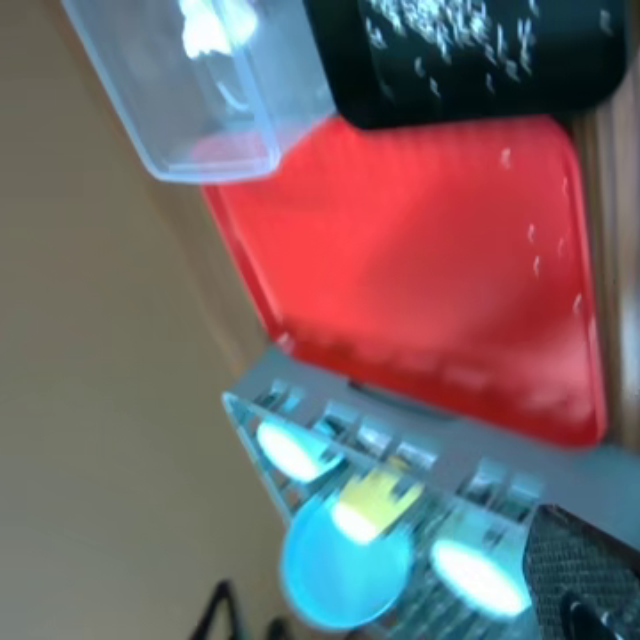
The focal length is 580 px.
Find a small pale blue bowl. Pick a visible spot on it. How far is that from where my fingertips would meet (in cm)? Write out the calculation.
Where the fingertips would meet: at (247, 529), depth ~ 9.5 cm
Small pale blue bowl: at (344, 576), depth ~ 73.3 cm
Ahead = object depth - fingertip depth = 73.3 - 9.5 = 63.8 cm
Right of the fingertips ~ 12.1 cm
Down from the fingertips ~ 29.6 cm
Distance = sqrt(ahead**2 + right**2 + down**2) = sqrt(63.8**2 + 12.1**2 + 29.6**2) = 71.4 cm
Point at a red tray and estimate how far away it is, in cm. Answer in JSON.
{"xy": [406, 240], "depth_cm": 49.0}
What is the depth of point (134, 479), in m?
0.872
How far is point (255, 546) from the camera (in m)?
1.060
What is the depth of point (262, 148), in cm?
43.4
